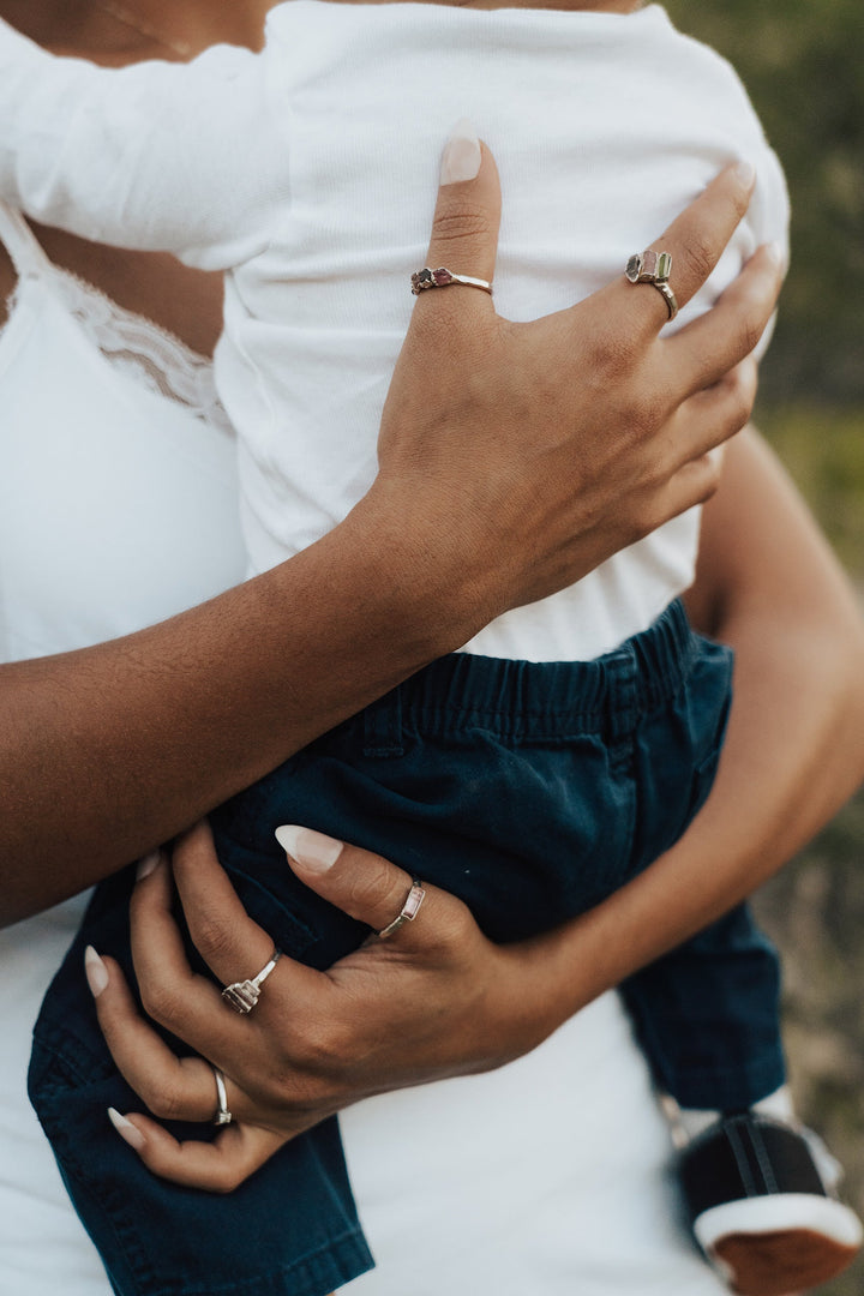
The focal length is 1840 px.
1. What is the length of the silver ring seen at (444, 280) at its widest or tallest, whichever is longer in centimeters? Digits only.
2.3
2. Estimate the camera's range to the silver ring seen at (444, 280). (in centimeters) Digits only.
52.4
